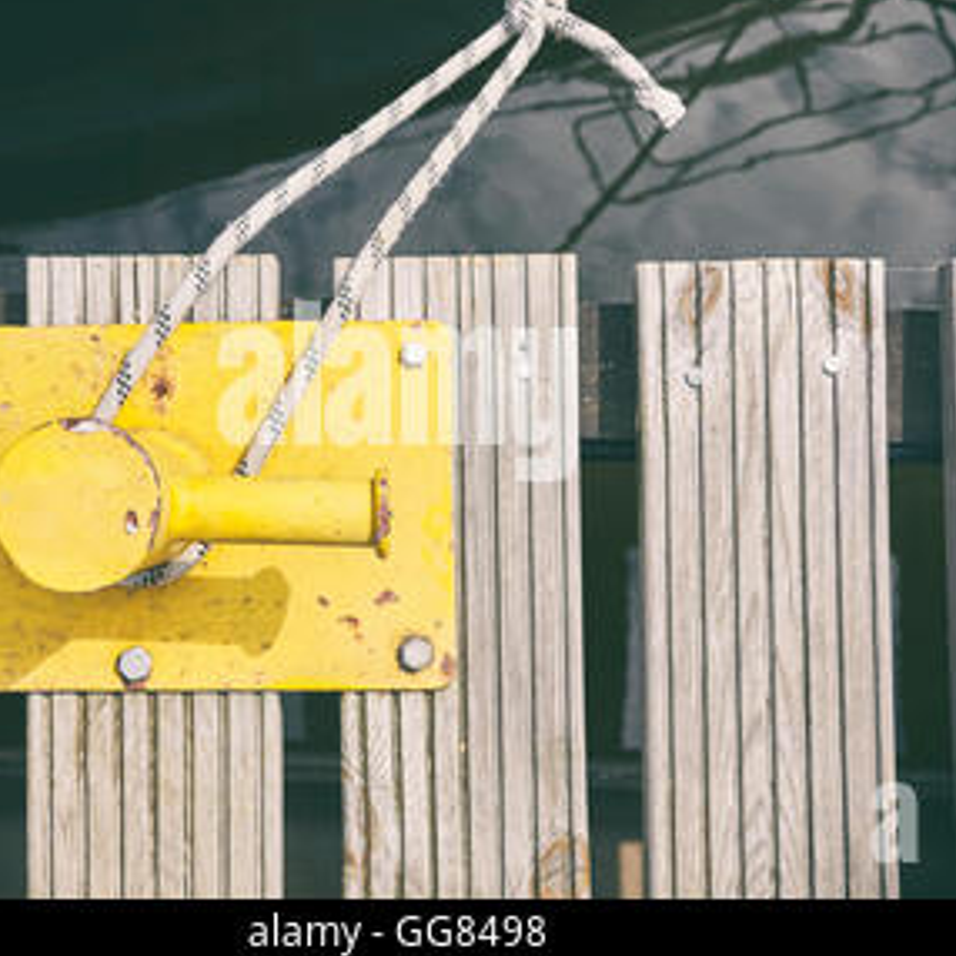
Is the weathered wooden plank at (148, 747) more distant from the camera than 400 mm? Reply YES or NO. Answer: YES
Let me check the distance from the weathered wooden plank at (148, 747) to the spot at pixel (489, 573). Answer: 222 mm
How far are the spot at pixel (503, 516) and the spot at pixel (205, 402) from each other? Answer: 185 mm
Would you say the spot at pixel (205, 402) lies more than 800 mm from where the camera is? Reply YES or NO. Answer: NO
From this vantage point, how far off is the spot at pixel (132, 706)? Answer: 656 mm
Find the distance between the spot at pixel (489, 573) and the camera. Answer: 656 mm
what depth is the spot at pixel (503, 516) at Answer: 655 mm
